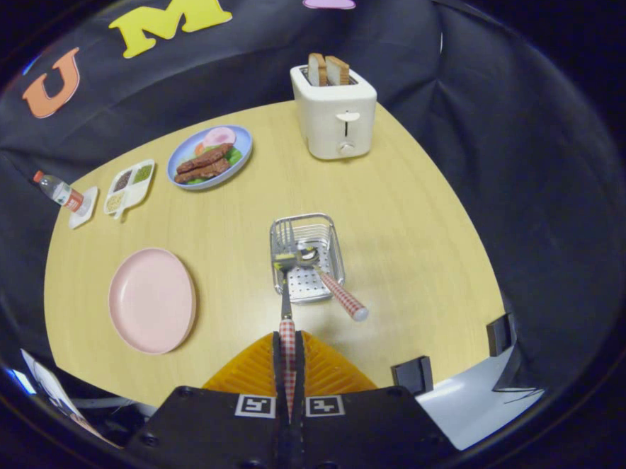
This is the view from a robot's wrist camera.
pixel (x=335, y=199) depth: 39.8 cm
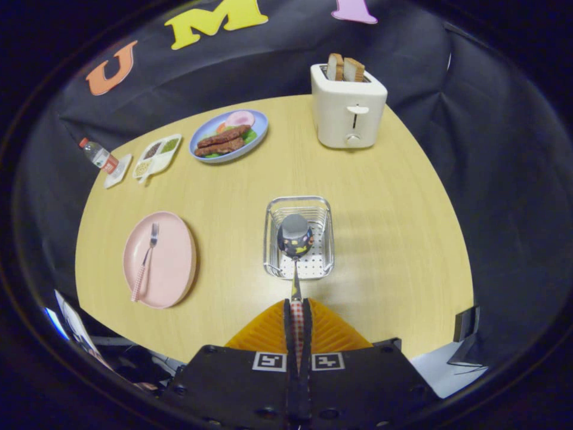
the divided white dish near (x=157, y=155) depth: 44.2 cm
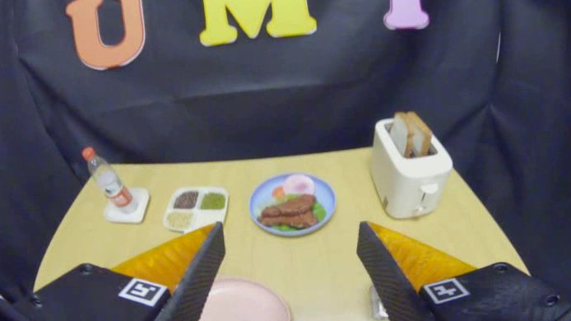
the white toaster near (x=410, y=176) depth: 46.4 cm
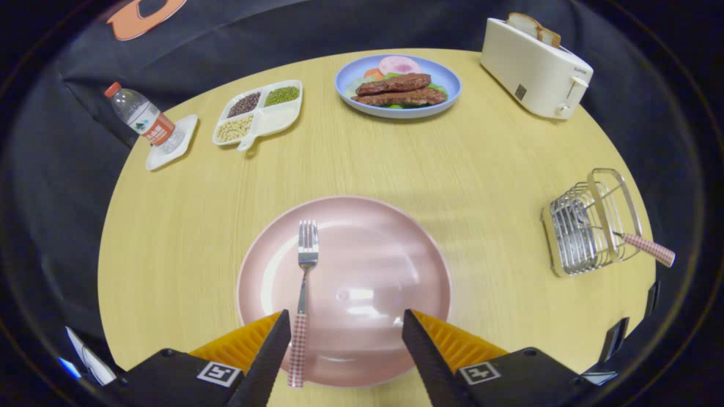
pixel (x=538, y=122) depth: 30.8 cm
